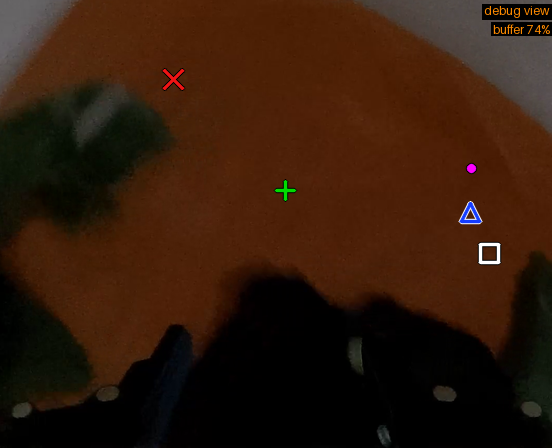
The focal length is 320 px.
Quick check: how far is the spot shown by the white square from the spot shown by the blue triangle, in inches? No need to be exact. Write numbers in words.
Three inches
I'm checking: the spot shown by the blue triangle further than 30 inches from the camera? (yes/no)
No
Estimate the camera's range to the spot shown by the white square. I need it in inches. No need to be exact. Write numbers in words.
Sixteen inches
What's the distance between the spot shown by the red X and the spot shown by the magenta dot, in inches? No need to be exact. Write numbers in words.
Eighteen inches
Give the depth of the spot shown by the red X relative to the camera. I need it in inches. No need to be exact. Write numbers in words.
Fourteen inches
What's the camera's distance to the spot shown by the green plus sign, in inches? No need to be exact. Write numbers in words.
Fourteen inches
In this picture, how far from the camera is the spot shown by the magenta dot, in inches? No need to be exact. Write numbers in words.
Seventeen inches
